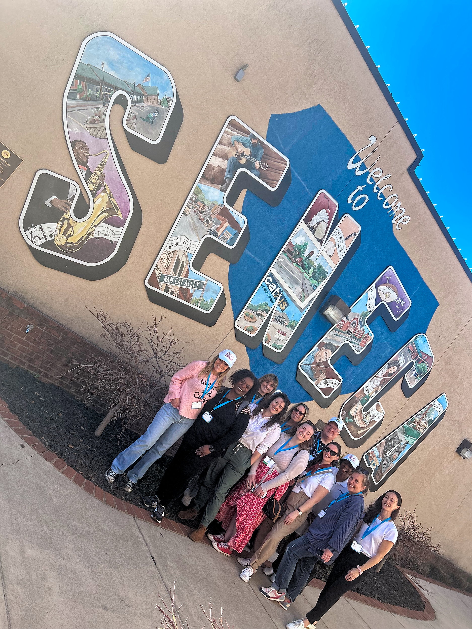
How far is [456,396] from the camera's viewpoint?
9961 millimetres

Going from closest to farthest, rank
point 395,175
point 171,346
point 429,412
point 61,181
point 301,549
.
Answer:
point 301,549
point 61,181
point 171,346
point 395,175
point 429,412

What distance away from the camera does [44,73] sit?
4.88 meters

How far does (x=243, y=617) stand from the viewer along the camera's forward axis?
3.80 m

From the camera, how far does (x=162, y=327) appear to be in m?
6.15

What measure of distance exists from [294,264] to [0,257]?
4137 mm

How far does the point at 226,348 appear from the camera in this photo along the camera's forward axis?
270 inches

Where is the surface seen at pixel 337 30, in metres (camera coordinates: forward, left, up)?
(6.35, -1.46, 4.09)

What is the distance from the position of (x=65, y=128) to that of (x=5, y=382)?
9.74 ft

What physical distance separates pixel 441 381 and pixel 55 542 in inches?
344

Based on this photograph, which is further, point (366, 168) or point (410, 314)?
point (410, 314)

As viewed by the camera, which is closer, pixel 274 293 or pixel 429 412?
pixel 274 293

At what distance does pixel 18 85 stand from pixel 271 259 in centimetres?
391

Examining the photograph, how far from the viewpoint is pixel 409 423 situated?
9477 mm

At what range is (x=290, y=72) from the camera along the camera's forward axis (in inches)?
243

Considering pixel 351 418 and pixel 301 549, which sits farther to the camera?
pixel 351 418

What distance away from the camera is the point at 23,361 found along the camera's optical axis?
5.30m

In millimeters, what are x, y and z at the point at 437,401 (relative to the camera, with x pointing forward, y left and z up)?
(9750, -4457, -1923)

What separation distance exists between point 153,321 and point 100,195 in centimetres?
177

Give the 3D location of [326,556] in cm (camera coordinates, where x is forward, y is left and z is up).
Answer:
(407, -83, -223)

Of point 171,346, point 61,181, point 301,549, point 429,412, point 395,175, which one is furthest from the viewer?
point 429,412

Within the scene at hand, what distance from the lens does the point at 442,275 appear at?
29.2ft

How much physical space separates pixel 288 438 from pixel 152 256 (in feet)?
9.64
